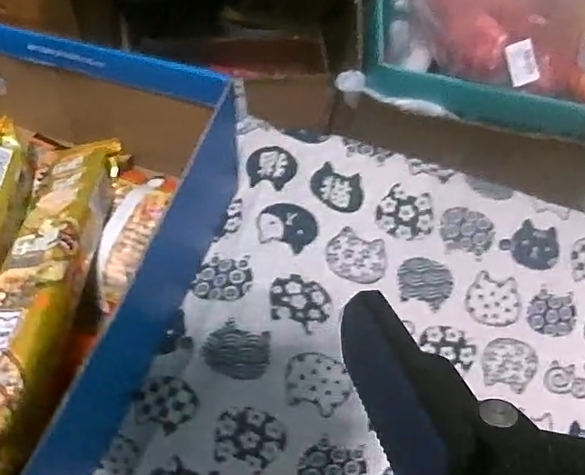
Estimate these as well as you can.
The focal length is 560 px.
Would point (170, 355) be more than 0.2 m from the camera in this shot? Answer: yes
